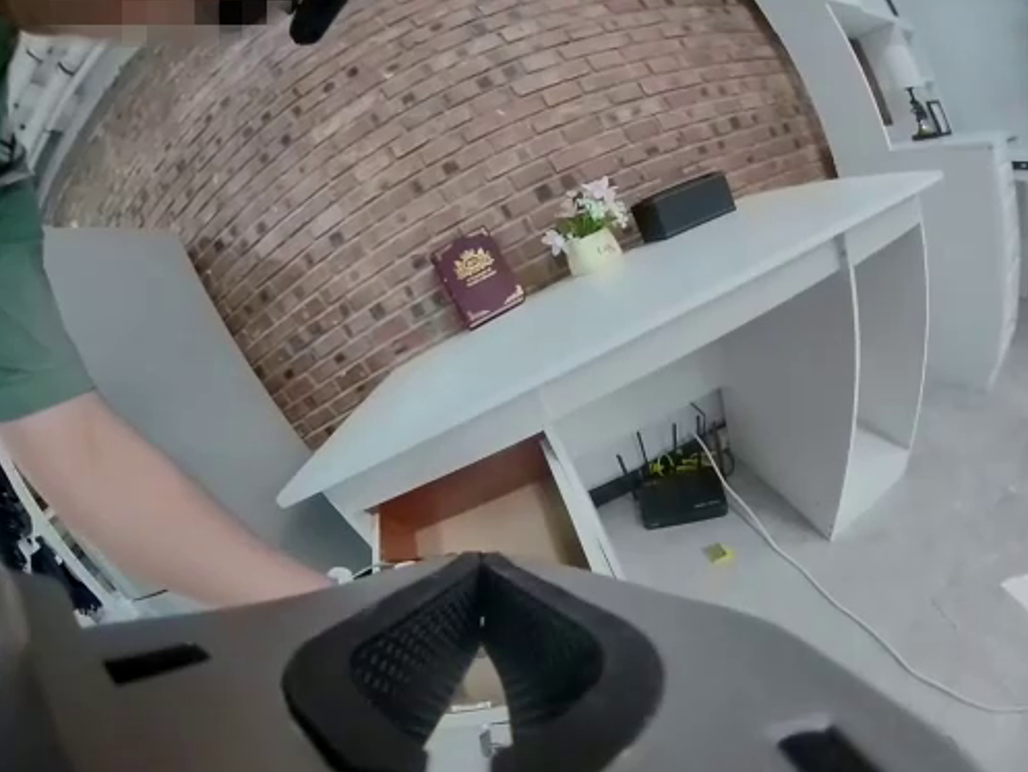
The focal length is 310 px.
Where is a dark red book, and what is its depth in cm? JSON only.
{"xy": [474, 276], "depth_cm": 72.9}
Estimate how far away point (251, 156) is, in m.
0.660
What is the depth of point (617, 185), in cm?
71.9
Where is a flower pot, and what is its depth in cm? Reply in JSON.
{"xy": [590, 253], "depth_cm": 63.7}
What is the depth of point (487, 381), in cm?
33.6
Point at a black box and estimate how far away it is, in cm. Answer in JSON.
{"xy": [677, 210], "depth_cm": 54.2}
